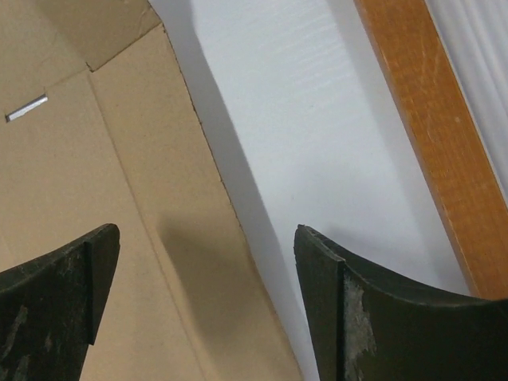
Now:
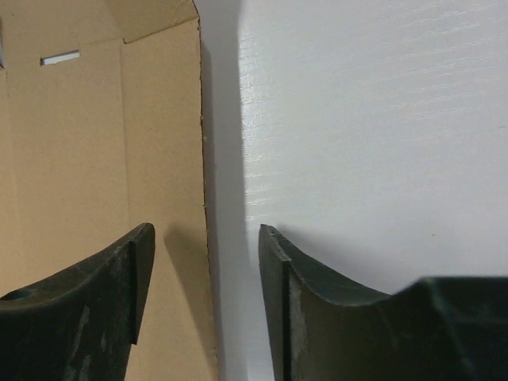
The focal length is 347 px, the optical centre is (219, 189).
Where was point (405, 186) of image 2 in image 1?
[257, 164]
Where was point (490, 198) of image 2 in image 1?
[314, 156]
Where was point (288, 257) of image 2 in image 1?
on the gripper
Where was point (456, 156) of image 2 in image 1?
[283, 132]
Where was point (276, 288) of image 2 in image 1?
on the gripper
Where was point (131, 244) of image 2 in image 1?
on the gripper
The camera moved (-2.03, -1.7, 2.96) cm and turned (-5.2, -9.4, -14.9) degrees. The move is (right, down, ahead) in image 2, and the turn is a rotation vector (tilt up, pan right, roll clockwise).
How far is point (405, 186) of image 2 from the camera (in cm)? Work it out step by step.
Match in image 1: (257, 164)
Lens distortion: small
Without the rotation = (257, 164) rotated by (5.2, 9.4, 14.9) degrees = (326, 150)
Disparity in x = 326 - 405 = -79 px
Pixels from centre = 326 - 219 = 107 px
Depth = (focal length × move right - pixels from centre × move ahead) / disparity = (347 × (-2.03) - 107 × 2.96) / (-79) = (-704.41 - 316.72) / (-79) = -1021.13 / (-79) = 12.9 cm
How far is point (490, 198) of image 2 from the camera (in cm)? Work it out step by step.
Match in image 1: (314, 156)
Lens distortion: small
Without the rotation = (314, 156) rotated by (5.2, 9.4, 14.9) degrees = (390, 156)
Disparity in x = 390 - 490 = -100 px
Pixels from centre = 390 - 219 = 171 px
Depth = (focal length × move right - pixels from centre × move ahead) / disparity = (347 × (-2.03) - 171 × 2.96) / (-100) = (-704.41 - 506.16) / (-100) = -1210.57 / (-100) = 12.1 cm
